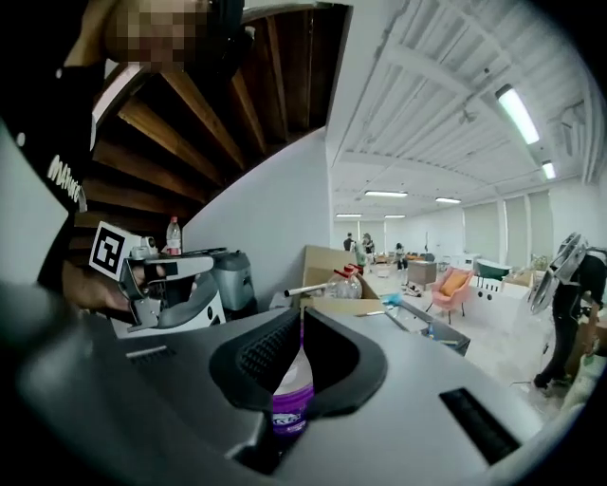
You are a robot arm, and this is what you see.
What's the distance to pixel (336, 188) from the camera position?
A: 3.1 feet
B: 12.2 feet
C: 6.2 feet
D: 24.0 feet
B
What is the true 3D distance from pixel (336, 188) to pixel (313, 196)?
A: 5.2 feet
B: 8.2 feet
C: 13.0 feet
B
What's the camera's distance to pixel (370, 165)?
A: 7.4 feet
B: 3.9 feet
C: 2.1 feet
A
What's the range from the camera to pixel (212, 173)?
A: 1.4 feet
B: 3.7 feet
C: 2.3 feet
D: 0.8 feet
B
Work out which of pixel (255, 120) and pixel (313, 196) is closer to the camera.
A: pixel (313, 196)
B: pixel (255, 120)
B
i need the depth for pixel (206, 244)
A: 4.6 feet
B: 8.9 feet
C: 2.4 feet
A
